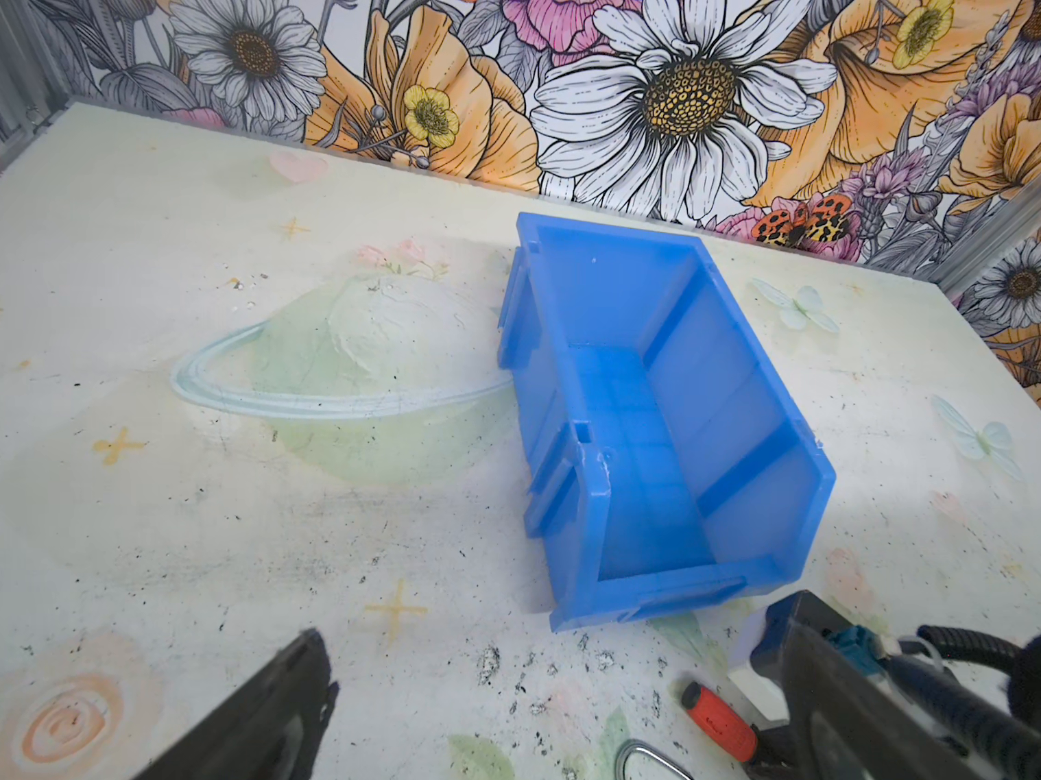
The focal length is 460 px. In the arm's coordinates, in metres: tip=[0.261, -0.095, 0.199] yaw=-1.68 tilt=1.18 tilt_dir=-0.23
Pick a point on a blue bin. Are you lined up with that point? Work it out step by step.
Blue bin: pixel (681, 469)
Where the gripper would land if it went straight down: (452, 755)
Gap right in the picture ≈ 0.160 m
Gap up in the picture ≈ 0.177 m
Picture right, in the arm's axes = (cos(yaw), sin(yaw)) = (cos(-1.68), sin(-1.68)) = (-0.109, -0.994)
Picture up, in the arm's axes = (-sin(yaw), cos(yaw)) = (0.994, -0.109)
Move = gap right * picture right + gap up * picture up = 0.160 * (-0.109, -0.994) + 0.177 * (0.994, -0.109) = (0.158, -0.178) m
Goal = tip + move = (0.261, -0.095) + (0.158, -0.178) = (0.419, -0.273) m
Length of the move = sqrt(0.158^2 + (-0.178)^2) = 0.238 m
Lined up (within 0.02 m)? 0.238 >= 0.02, so no
